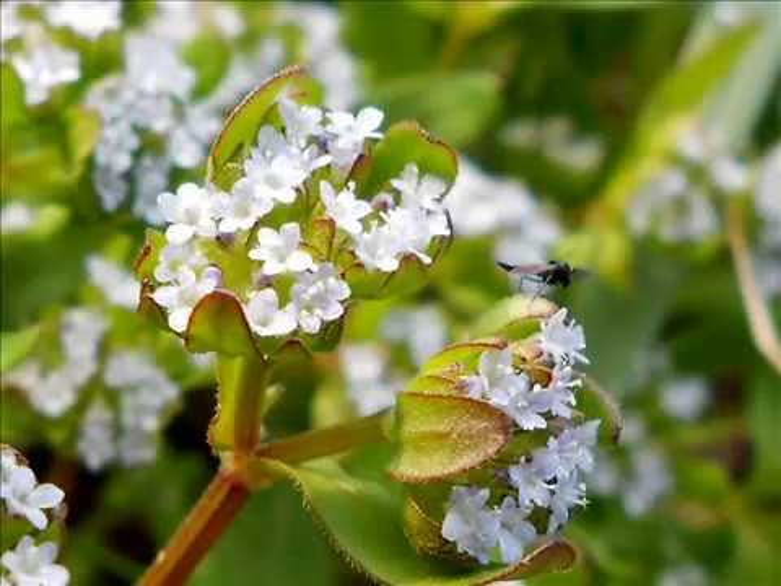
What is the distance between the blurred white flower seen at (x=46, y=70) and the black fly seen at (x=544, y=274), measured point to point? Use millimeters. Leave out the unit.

20

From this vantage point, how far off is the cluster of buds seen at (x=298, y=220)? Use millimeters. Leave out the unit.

77

